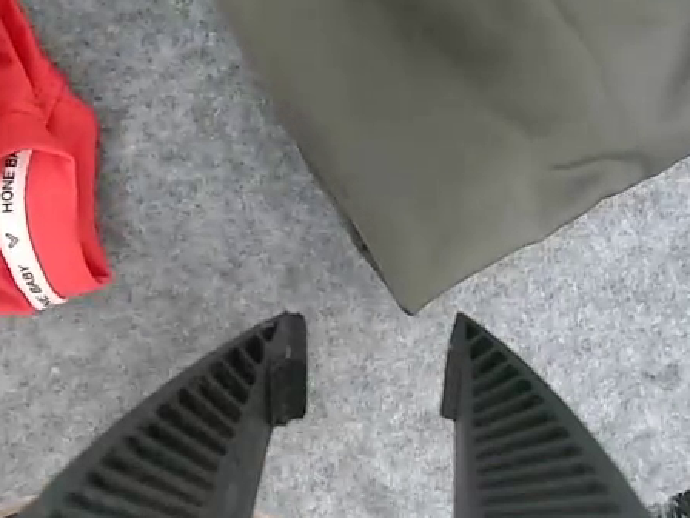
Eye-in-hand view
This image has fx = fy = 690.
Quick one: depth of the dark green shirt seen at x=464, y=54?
23.6 centimeters
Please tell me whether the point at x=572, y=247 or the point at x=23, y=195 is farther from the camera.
the point at x=572, y=247
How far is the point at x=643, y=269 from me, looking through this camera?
28.5 centimeters
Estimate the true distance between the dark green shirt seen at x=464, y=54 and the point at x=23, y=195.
15.1 centimeters
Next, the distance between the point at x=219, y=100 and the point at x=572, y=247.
14.9 centimeters
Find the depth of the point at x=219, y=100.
24.7 centimeters
